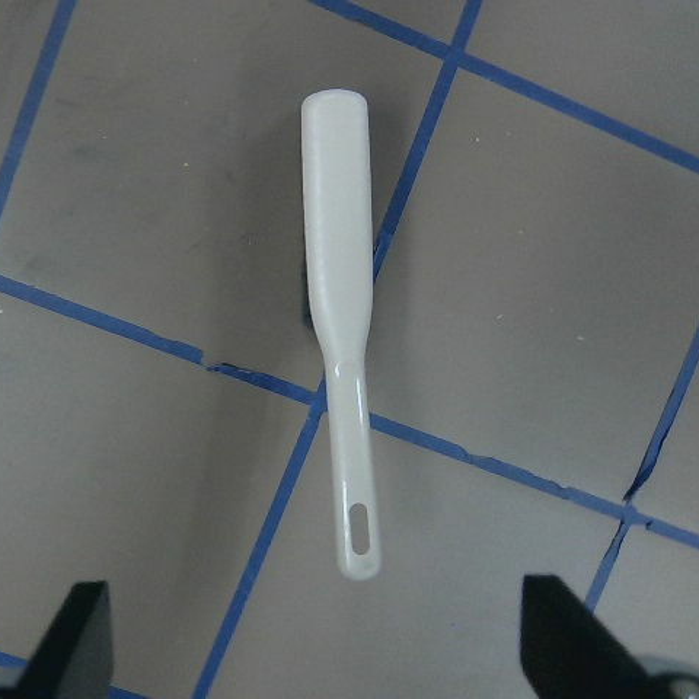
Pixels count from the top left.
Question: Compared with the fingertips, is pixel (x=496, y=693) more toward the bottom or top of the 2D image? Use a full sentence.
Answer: Pixel (x=496, y=693) is closer to the bottom edge than the fingertips.

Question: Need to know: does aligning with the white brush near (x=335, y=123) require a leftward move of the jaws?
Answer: no

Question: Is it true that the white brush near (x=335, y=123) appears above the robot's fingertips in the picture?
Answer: Yes.

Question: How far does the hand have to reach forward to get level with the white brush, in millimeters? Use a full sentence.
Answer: Ignoring sideways offset, the white brush is ahead of the fingertips along the approach axis by 236 millimetres.

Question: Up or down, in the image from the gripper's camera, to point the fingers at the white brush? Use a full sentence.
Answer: In the gripper's camera frame, the direction toward the white brush is up.

